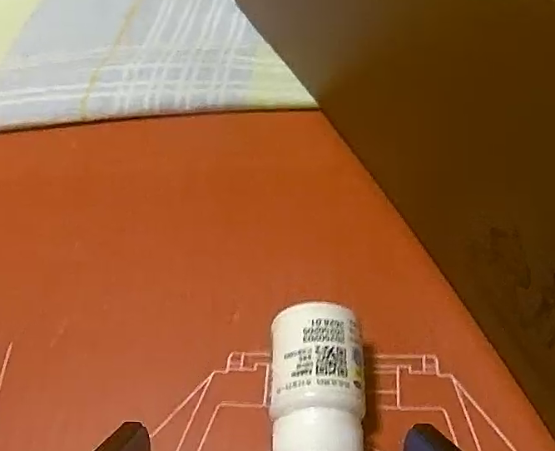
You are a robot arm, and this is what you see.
Point to the white pill bottle. Answer: (317, 394)
Calculate the distance from point (23, 435) to point (475, 107). Give it in metres. Answer: 0.170
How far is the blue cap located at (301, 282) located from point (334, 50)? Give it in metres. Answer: Not in the image.
how far is the checked cloth located at (13, 70) from point (25, 81) in real life
Give it in metres. Answer: 0.017
